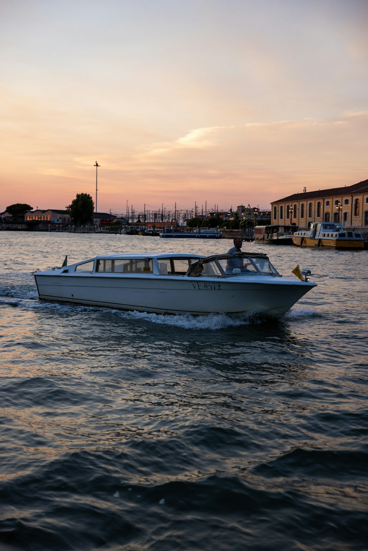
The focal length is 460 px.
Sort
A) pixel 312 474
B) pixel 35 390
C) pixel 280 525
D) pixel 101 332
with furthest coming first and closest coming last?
1. pixel 101 332
2. pixel 35 390
3. pixel 312 474
4. pixel 280 525

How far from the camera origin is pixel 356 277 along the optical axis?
25859mm

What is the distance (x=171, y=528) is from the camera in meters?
4.05

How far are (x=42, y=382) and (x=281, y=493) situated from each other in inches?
185

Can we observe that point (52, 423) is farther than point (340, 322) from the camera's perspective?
No

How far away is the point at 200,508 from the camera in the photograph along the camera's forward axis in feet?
14.2

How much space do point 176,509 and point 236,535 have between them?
630mm

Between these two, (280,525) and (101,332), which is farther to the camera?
(101,332)

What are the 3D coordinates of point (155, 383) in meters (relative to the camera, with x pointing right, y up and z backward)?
(-0.49, -1.83, -7.71)

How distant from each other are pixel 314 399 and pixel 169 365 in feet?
9.58

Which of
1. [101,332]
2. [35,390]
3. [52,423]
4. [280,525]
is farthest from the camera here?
[101,332]

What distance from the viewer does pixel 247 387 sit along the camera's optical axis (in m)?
7.55

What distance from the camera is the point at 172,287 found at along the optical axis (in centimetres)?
1266

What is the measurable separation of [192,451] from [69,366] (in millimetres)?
4076

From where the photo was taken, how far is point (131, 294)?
1373 centimetres

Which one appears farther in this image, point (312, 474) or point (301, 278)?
point (301, 278)

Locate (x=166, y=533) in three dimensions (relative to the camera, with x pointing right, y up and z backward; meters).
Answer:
(-0.15, -2.24, -3.98)

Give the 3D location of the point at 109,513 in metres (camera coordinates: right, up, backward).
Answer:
(-0.69, -2.21, -4.25)

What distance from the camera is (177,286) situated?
12.5 metres

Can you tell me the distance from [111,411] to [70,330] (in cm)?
593

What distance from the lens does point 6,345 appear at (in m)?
10.4

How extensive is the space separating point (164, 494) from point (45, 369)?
469cm

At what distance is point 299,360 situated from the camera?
9.20 meters
